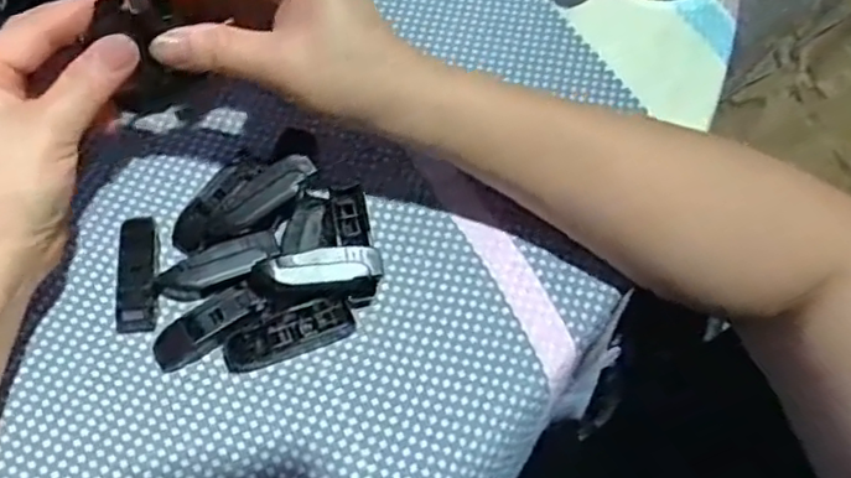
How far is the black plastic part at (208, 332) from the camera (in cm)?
33.4
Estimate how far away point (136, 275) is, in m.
0.337
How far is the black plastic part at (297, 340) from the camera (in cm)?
33.4
